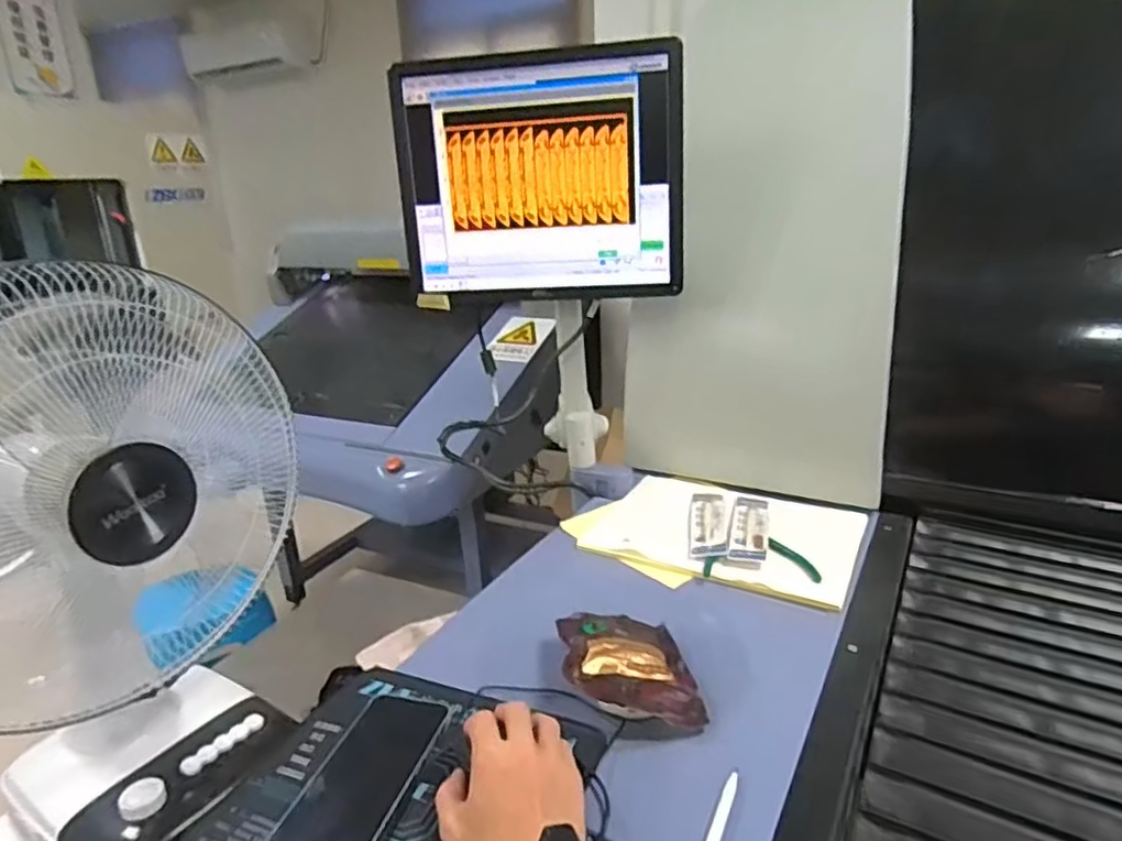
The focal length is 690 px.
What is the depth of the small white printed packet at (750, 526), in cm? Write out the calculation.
Edges: (752, 497), (746, 562)
Physical size ≈ 8.1 cm
Size in pixels = √((752 - 746)² + (562 - 497)²) = 65 px
Distance from the camera = focal length · physical size / size in pixels = 690 · 8.1 / 65 = 86.0 cm
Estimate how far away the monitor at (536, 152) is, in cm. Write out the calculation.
Edges: (397, 167), (683, 167)
Physical size ≈ 37.2 cm
Size in pixels = 683 - 397 = 286 px
Distance from the camera = focal length · physical size / size in pixels = 690 · 37.2 / 286 = 89.7 cm
